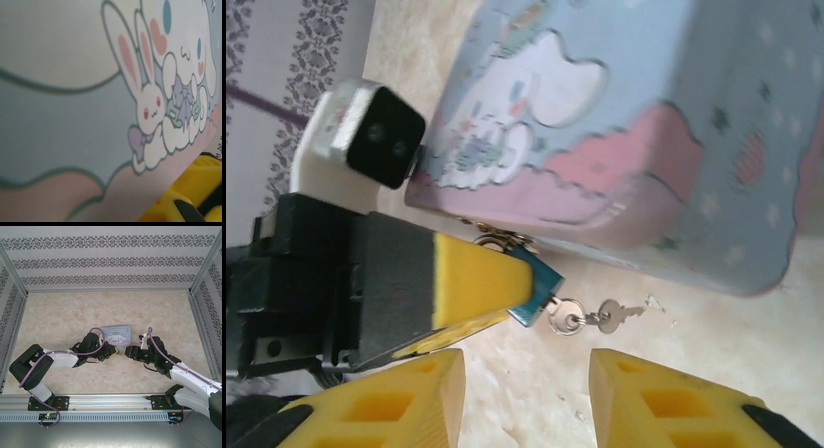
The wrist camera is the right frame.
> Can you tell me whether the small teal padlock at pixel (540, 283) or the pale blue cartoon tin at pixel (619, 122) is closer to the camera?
The pale blue cartoon tin
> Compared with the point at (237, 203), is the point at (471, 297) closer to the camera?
Yes
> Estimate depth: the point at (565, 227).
8.2 cm
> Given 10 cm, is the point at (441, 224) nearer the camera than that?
No
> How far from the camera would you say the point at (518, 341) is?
25.6 cm
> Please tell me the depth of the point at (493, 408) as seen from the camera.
26.5 cm
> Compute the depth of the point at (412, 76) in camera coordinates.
47.9 cm
